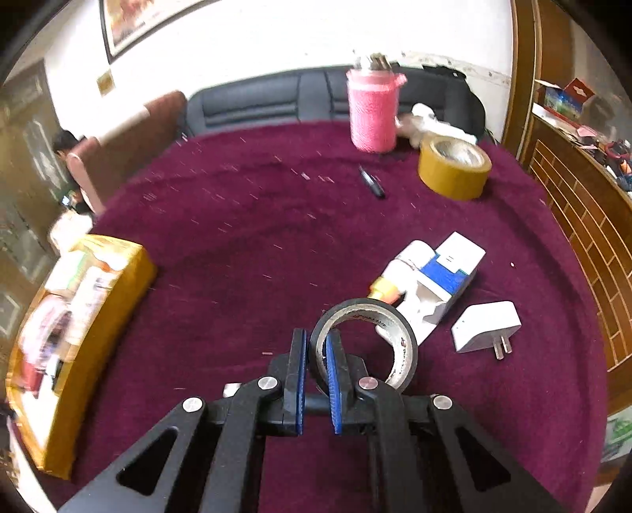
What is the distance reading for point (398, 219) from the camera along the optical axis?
0.858 ft

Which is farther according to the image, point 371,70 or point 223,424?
point 371,70

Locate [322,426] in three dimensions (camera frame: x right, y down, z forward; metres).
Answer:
(0.007, 0.106, 0.142)

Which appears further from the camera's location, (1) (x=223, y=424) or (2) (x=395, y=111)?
(2) (x=395, y=111)

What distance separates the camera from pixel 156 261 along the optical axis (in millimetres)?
263

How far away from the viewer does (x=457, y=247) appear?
0.598ft

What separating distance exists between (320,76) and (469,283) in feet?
4.461

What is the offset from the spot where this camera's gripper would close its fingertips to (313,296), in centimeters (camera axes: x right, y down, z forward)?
(0.0, -1.5, 8.2)

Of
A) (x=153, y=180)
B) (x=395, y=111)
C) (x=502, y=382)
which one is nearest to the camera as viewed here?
(x=502, y=382)

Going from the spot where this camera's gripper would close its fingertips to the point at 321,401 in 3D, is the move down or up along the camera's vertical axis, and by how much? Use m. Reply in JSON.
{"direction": "down", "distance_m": 0.036}

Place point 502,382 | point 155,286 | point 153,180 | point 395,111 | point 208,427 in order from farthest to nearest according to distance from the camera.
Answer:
point 153,180 > point 395,111 > point 155,286 > point 502,382 > point 208,427

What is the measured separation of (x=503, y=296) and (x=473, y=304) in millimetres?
42

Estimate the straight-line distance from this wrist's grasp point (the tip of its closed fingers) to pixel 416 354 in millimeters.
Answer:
56

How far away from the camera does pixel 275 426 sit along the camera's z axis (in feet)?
0.207

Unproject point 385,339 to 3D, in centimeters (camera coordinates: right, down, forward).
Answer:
(5.6, 5.2, 17.6)

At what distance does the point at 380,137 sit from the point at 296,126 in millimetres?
235

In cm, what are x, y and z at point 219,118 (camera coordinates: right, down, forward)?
(-58.7, -96.2, 121.8)

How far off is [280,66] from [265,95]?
0.307 metres

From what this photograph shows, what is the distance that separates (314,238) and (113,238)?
0.876 ft

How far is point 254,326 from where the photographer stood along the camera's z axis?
197mm

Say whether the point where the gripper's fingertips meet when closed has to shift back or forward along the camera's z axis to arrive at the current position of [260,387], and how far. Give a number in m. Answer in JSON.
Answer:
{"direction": "back", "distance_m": 0.054}

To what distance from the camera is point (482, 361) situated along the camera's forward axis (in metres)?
0.152

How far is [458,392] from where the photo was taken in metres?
0.142

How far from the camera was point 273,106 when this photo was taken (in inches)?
44.79

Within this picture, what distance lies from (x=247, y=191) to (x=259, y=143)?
195 millimetres

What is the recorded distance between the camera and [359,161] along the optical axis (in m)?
0.351

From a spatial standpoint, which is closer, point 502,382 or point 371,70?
point 502,382
